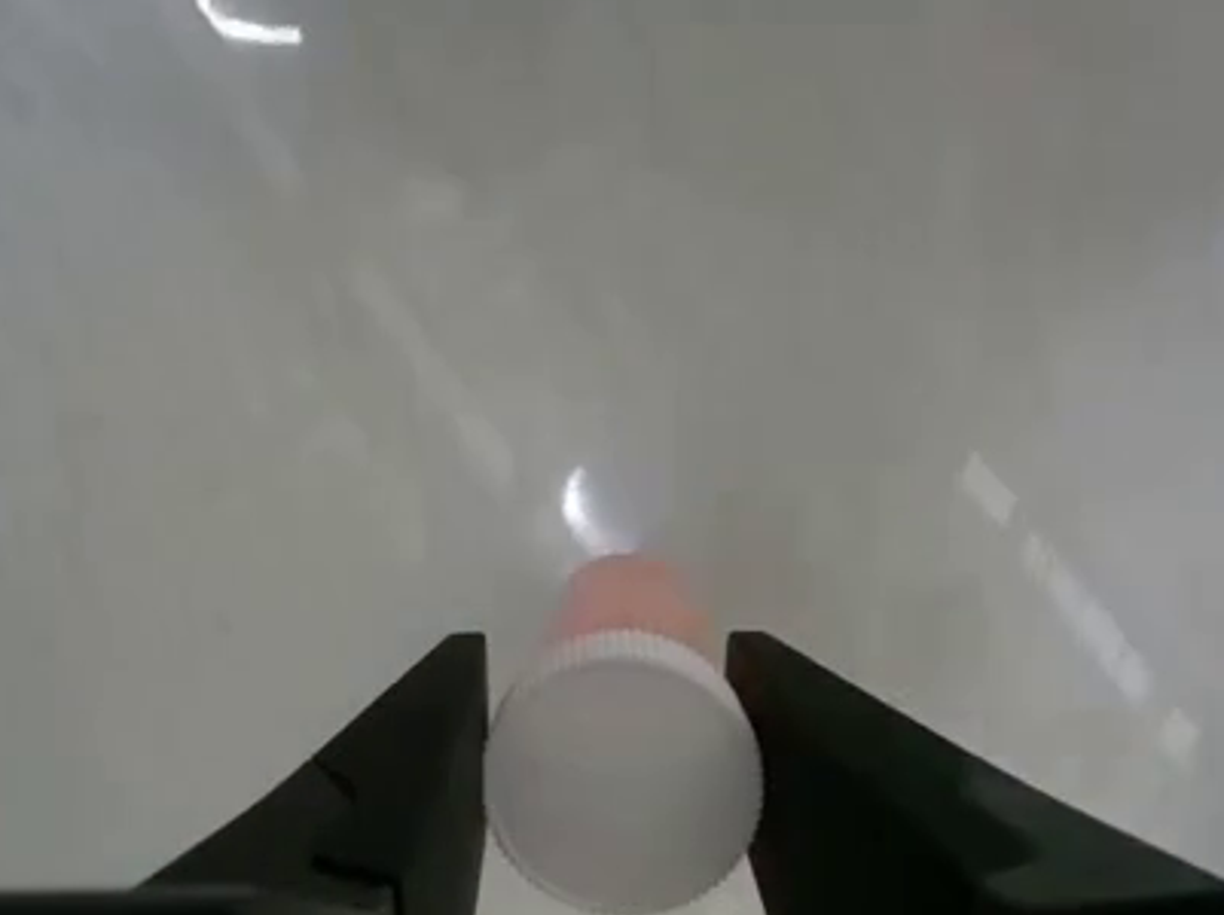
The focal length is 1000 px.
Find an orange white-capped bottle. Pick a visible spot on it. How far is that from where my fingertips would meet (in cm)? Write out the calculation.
Where the fingertips would meet: at (637, 694), depth ≈ 10.9 cm
Orange white-capped bottle: at (624, 776), depth ≈ 8.4 cm
Forward = object depth - fingertip depth = 8.4 - 10.9 = -2.5 cm
Right of the fingertips ≈ -0.3 cm
Down from the fingertips ≈ 0.3 cm
Straight-line distance = √(forward² + right² + down²) = √((-2.5)² + (-0.3)² + 0.3²) = 2.5 cm
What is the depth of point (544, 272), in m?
0.208
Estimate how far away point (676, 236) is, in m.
0.202
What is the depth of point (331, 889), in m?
0.057
